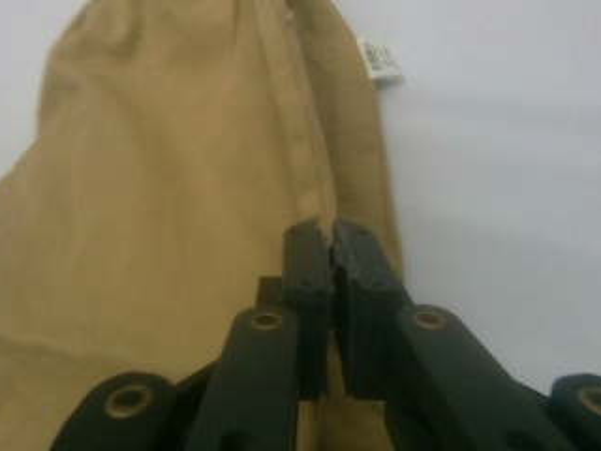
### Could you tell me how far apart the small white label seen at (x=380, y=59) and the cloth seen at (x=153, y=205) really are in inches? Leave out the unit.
5.0

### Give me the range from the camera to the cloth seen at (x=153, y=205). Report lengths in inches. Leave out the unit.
7.1

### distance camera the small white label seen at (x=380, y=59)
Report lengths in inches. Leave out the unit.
7.7

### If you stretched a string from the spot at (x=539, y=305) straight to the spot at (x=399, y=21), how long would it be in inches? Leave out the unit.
6.0

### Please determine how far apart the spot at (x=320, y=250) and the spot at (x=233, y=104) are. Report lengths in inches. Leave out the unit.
4.7

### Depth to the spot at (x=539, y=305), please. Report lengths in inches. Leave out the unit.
5.9

